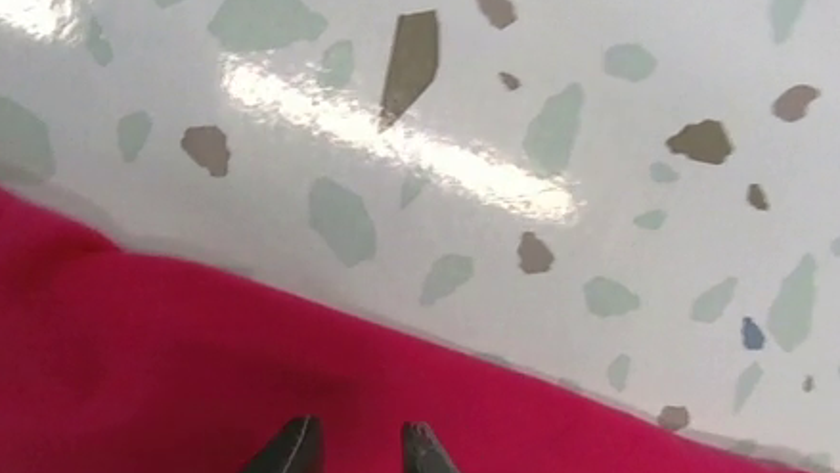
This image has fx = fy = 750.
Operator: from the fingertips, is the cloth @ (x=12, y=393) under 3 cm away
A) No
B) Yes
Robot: A
